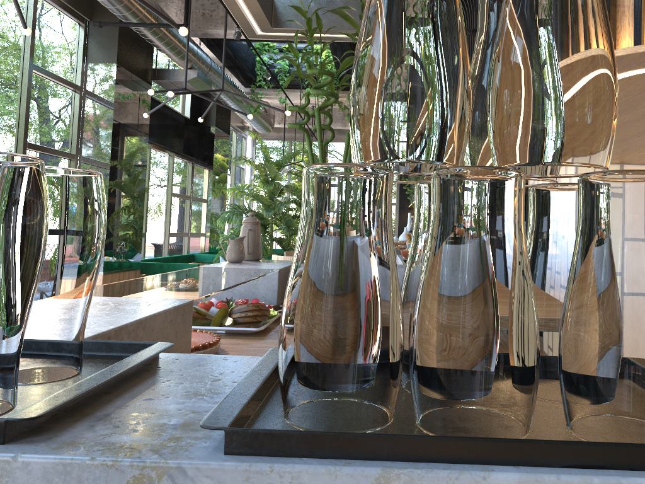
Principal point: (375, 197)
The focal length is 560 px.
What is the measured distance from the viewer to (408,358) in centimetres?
54

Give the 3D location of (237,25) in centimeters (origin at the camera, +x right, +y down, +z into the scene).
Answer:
(-133, -165, 537)

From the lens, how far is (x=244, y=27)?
105 inches

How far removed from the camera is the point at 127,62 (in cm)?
700

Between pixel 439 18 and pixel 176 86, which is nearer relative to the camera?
pixel 439 18

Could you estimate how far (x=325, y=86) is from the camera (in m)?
2.55

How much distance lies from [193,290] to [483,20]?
103 centimetres

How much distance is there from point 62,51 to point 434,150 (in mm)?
7115

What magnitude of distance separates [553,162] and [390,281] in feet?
0.51

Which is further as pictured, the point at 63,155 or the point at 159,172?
the point at 159,172

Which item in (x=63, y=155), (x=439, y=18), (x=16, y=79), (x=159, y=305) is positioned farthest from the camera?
(x=63, y=155)

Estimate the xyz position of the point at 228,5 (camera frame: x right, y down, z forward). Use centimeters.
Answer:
(-64, -83, 242)

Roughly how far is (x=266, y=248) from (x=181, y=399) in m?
10.0

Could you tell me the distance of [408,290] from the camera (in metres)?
0.55

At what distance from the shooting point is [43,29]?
598 cm

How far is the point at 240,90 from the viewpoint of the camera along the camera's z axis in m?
9.89

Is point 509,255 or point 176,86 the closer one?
point 509,255

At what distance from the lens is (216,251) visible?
11057 millimetres

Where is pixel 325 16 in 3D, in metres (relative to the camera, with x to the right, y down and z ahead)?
(-0.24, -0.87, 2.68)

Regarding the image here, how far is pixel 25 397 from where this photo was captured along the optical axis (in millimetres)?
489

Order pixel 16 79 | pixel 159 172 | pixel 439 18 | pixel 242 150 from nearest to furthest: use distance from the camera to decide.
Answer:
pixel 439 18 → pixel 16 79 → pixel 159 172 → pixel 242 150

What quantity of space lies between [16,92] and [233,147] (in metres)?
8.09

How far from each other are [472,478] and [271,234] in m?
10.8
